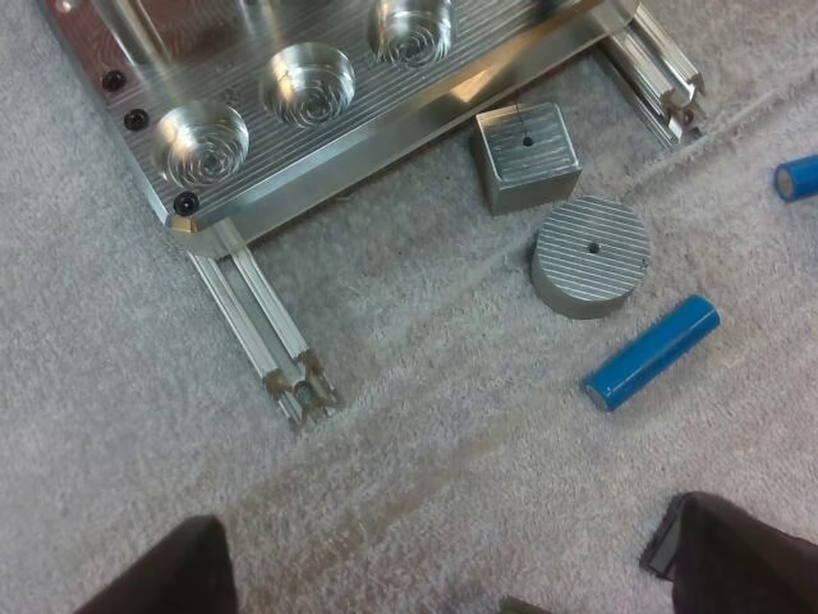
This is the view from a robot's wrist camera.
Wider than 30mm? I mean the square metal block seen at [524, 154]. yes
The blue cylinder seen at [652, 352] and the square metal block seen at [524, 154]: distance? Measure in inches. The distance is about 4.2in.
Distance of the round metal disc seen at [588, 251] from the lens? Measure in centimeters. About 34.3cm from the camera.
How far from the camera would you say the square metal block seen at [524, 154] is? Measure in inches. About 14.0in from the camera.
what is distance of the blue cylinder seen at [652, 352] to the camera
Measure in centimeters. 34.2cm.
